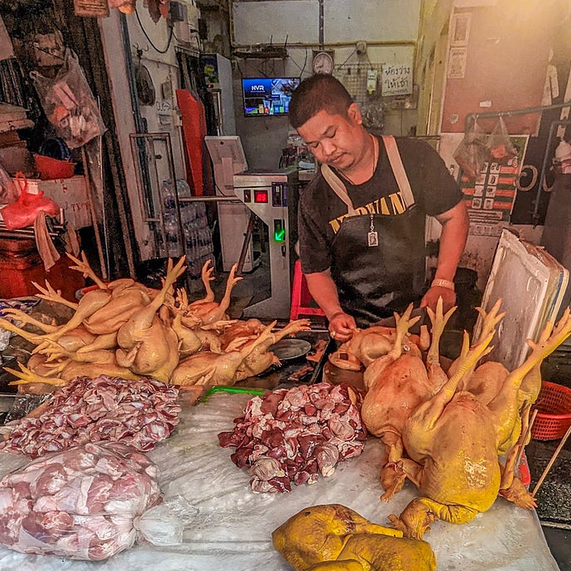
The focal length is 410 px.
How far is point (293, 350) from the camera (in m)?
2.69
